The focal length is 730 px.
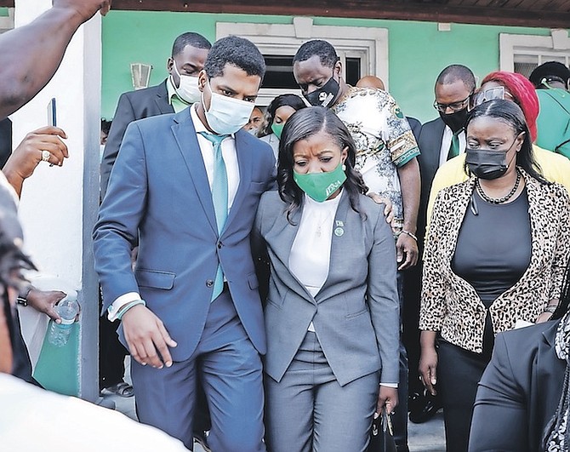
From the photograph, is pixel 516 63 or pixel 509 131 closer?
pixel 509 131

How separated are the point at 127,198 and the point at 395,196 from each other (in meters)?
1.68

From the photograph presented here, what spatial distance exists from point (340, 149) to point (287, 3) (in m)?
4.70

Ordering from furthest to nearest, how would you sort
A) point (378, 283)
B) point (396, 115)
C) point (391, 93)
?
point (391, 93)
point (396, 115)
point (378, 283)

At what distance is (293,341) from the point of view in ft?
9.90

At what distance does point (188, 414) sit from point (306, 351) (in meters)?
0.54

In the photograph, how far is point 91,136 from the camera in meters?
3.57

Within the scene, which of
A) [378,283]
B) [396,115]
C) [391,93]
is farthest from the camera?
[391,93]

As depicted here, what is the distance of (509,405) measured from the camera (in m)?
2.37

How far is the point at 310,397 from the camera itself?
9.98ft

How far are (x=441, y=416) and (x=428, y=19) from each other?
4541 millimetres

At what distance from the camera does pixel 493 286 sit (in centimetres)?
327

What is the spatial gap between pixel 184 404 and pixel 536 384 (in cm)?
136

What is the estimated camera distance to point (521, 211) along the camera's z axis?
3.30 metres

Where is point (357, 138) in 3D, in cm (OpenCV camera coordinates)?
(39, -47, 396)

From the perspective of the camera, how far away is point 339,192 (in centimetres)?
320

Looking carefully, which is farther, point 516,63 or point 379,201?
point 516,63

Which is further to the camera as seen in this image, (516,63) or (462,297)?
(516,63)

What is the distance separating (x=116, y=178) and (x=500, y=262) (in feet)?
5.56

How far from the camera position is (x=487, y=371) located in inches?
97.8

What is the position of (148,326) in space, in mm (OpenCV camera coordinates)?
(-490, 360, 2633)

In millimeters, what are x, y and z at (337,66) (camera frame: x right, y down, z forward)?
(300, -911, 4199)

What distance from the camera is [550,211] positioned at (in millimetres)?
3275
